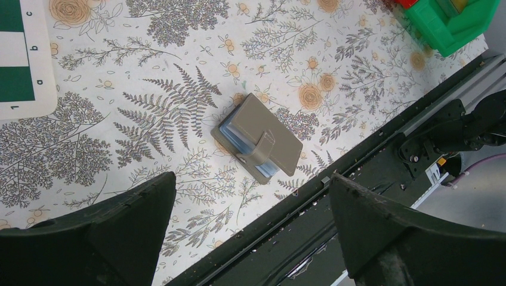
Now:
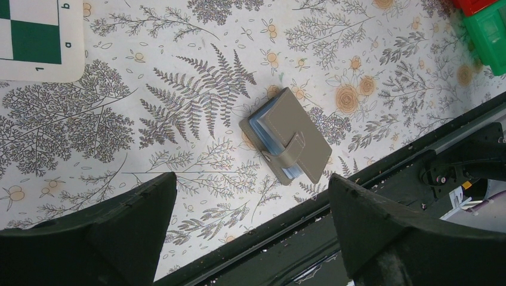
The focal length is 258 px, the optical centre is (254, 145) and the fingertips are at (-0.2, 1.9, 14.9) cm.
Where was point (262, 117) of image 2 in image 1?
[230, 123]
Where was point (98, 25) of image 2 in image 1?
[66, 61]
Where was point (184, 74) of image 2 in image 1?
[152, 94]
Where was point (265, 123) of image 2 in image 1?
[235, 127]
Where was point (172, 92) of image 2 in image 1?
[143, 112]
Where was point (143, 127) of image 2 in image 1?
[120, 148]
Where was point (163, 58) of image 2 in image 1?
[131, 82]
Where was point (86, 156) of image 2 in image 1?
[67, 182]
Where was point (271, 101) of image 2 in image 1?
[237, 108]
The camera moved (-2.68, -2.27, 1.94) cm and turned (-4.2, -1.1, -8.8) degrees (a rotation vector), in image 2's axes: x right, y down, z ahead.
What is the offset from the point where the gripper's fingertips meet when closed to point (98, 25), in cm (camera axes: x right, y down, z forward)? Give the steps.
Same point in image 1: (66, 61)
Lens distortion: small
Without the rotation = (66, 61) rotated by (4.2, 1.1, 8.8) degrees = (84, 13)
Parallax in x = 84 - 98 = -14 px
Pixels from centre = 84 - 254 = -170 px
Depth = (focal length * move right - pixels from centre * move ahead) / parallax = (258 * (-2.68) - (-170) * 1.94) / (-14) = (-691.44 - (-329.8)) / (-14) = -361.64 / (-14) = 25.8 cm
Right of the camera: about -15.8 cm
Down from the camera: about -12.2 cm
From the fingertips = (right, down, depth) - fingertips = (-15.8, -12.2, 25.8) - (-0.2, 1.9, 14.9) = (-15.6, -14.1, 10.9) cm
Between the fingers? no
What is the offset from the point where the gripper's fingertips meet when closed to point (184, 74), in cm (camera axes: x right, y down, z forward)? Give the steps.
Same point in image 1: (152, 94)
Lens distortion: small
Without the rotation = (152, 94) rotated by (4.2, 1.1, 8.8) degrees = (166, 60)
Parallax in x = 166 - 184 = -18 px
Pixels from centre = 166 - 254 = -88 px
Depth = (focal length * move right - pixels from centre * move ahead) / parallax = (258 * (-2.68) - (-88) * 1.94) / (-18) = (-691.44 - (-170.72)) / (-18) = -520.72 / (-18) = 28.9 cm
Right of the camera = (x - centre x) * depth / focal length = (184 - 254) * 28.9 / 258 = -7.8 cm
Down from the camera = (y - centre y) * depth / focal length = (74 - 145) * 28.9 / 258 = -8.0 cm
From the fingertips = (right, down, depth) - fingertips = (-7.8, -8.0, 28.9) - (-0.2, 1.9, 14.9) = (-7.6, -9.9, 14.0) cm
Between the fingers? no
